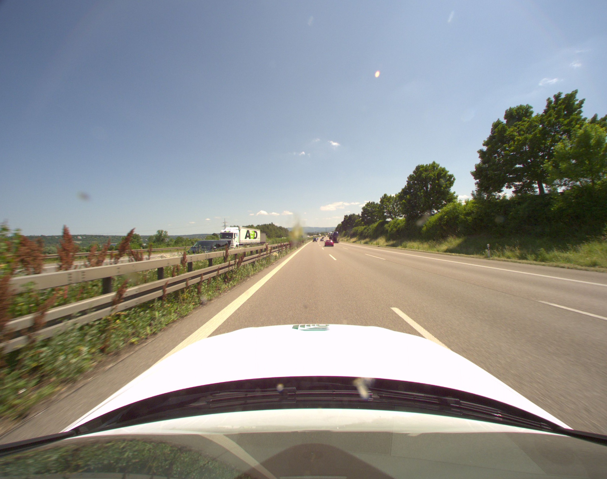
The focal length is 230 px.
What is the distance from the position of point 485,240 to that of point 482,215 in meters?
4.79

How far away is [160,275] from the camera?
528cm

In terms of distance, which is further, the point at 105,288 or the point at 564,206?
the point at 564,206

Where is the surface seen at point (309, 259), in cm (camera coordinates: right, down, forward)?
(15, 163, 1716)

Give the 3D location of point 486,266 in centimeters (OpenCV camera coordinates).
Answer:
(976, 151, 1244)

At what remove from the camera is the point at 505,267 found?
458 inches

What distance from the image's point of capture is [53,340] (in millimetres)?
2859

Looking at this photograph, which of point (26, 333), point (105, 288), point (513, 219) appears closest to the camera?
point (26, 333)

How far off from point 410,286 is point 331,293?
2.77 metres

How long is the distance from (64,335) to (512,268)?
16.0m

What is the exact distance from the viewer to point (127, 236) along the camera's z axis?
13.5ft

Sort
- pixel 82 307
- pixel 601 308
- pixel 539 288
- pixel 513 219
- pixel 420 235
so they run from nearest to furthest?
pixel 82 307 < pixel 601 308 < pixel 539 288 < pixel 513 219 < pixel 420 235

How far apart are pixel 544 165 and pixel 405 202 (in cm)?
2462

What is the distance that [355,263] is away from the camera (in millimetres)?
14326

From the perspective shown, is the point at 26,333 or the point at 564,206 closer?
the point at 26,333

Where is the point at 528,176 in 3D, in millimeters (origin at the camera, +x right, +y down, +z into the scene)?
(24956, -6836, 25634)

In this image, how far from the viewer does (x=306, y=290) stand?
22.8ft

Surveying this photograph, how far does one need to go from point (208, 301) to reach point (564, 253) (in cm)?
2036

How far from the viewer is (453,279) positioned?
27.4ft

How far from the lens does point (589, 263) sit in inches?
486

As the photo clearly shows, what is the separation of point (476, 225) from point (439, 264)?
18649mm

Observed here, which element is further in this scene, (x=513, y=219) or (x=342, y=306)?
(x=513, y=219)

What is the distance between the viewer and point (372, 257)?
753 inches
